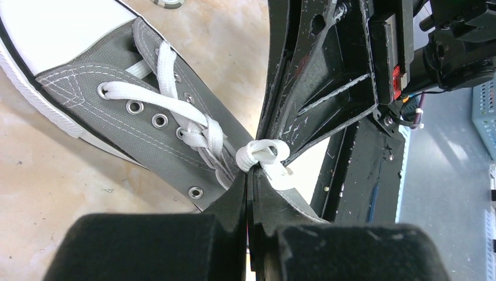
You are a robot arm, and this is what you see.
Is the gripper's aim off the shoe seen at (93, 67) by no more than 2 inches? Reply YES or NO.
NO
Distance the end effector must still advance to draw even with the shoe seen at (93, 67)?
1.3 inches
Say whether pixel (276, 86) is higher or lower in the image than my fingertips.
higher
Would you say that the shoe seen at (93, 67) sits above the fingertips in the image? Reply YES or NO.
YES
